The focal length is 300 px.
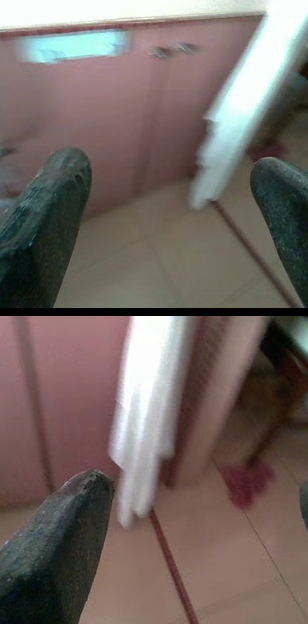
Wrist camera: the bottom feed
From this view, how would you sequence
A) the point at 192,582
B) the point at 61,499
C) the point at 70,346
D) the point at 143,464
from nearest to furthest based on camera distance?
the point at 61,499 < the point at 70,346 < the point at 143,464 < the point at 192,582

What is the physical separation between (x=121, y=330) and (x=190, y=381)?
0.651 feet

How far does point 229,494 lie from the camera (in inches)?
41.30

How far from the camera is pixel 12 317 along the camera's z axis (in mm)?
494

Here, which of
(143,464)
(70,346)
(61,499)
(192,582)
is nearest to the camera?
(61,499)

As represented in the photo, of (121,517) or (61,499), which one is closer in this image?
(61,499)

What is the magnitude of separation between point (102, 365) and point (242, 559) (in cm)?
68.7

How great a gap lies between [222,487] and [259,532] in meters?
0.200

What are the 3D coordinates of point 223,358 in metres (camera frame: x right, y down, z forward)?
(0.155, -0.248, 0.649)

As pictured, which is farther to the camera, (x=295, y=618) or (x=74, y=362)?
(x=295, y=618)

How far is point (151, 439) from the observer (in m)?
0.645

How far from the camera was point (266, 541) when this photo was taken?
955 millimetres

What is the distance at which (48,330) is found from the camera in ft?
1.727

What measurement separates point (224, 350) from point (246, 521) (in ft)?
1.934

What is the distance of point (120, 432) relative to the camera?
614 mm

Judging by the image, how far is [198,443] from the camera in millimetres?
867

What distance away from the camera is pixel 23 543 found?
64 mm

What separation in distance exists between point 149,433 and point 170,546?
1.344 feet

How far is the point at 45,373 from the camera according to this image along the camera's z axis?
23.19 inches

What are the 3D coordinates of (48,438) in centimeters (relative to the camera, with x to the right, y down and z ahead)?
(-24.8, -7.4, 72.4)

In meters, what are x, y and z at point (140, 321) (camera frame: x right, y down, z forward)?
(-0.020, -0.236, 0.474)

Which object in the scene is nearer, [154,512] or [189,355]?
[189,355]

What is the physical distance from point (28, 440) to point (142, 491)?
30.0 centimetres
